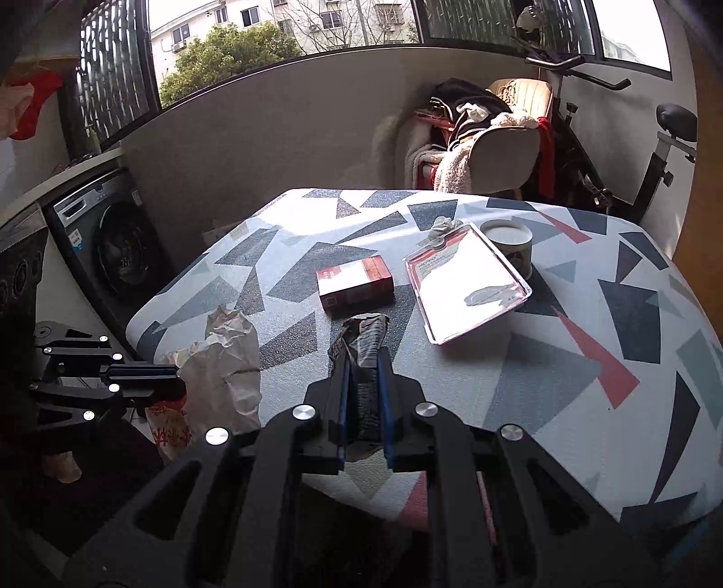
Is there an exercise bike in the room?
Yes, there is an exercise bike in the corner on the right.
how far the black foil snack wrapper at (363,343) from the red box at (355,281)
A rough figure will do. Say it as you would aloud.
Twenty-one centimetres
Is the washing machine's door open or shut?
The washing machine's door is shut.
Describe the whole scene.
A table with a geometric-patterned cover stands in a sunlit room with windows, and a small red box, a flat tray-like item with a pinkish rim and a round container sit on it. A black gripper is at a dark crinkled item near the front edge, while another robot gripper is beside a crumpled paper bag on the left. Behind the table are a chair piled with clothes, a washing machine and an exercise bike.
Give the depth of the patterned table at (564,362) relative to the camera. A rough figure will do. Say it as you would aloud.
Twenty-one centimetres
